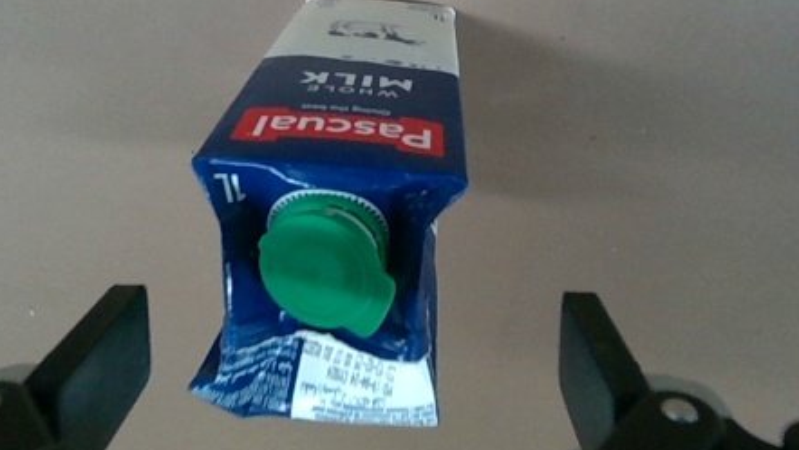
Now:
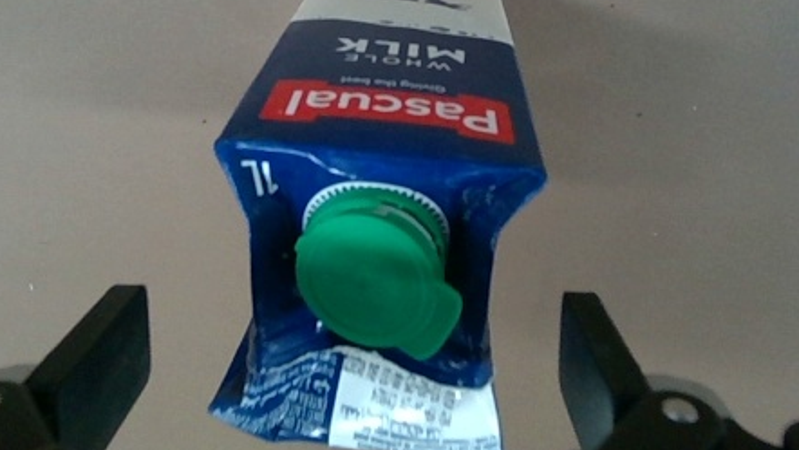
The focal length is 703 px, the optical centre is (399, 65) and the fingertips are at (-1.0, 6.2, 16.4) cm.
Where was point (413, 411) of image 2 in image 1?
[361, 384]
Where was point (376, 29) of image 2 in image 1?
[337, 63]
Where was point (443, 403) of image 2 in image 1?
[386, 377]
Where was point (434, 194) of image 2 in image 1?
[375, 199]
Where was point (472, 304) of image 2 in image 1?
[408, 291]
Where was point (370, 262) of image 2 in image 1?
[320, 256]
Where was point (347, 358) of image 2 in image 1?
[307, 342]
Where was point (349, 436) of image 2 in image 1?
[308, 409]
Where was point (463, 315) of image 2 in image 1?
[397, 299]
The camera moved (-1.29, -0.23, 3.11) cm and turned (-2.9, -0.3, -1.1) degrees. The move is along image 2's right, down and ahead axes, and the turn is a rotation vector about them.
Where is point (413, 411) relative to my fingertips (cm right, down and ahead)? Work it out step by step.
Same point in image 1: (361, 384)
Lens distortion: small
Without the rotation = (361, 384) rotated by (2.9, 0.3, 1.1) degrees = (360, 341)
Shift in y = 341 − 411 = -70 px
Pixels from centre = 341 − 65 = 276 px
Depth = (focal length × move down − pixels from centre × move ahead) / shift = (703 × (-0.23) − 276 × 3.11) / (-70) = (-161.69 − 858.36) / (-70) = -1020.05 / (-70) = 14.6 cm
Right of the camera = (x − centre x) × depth / focal length = (413 − 399) × 14.6 / 703 = 0.3 cm
Down from the camera = (y − centre y) × depth / focal length = (411 − 65) × 14.6 / 703 = 7.2 cm
From the fingertips = (right, down, depth) − fingertips = (0.3, 7.2, 14.6) − (-1.0, 6.2, 16.4) = (1.3, 1.0, -1.8) cm
Would the fingertips close on that exact spot? yes
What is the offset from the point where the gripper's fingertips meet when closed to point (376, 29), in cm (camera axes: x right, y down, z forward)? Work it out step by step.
Same point in image 1: (337, 63)
Lens distortion: small
Without the rotation = (337, 63) rotated by (2.9, 0.3, 1.1) degrees = (341, 26)
Shift in x = 341 − 376 = -35 px
Pixels from centre = 341 − 399 = -58 px
Depth = (focal length × move right − pixels from centre × move ahead) / shift = (703 × (-1.29) − (-58) × 3.11) / (-35) = (-906.87 − (-180.38)) / (-35) = -726.49 / (-35) = 20.8 cm
Right of the camera = (x − centre x) × depth / focal length = (376 − 399) × 20.8 / 703 = -0.7 cm
Down from the camera = (y − centre y) × depth / focal length = (29 − 65) × 20.8 / 703 = -1.1 cm
From the fingertips = (right, down, depth) − fingertips = (-0.7, -1.1, 20.8) − (-1.0, 6.2, 16.4) = (0.3, -7.3, 4.4) cm
Would the fingertips close on that exact spot? no
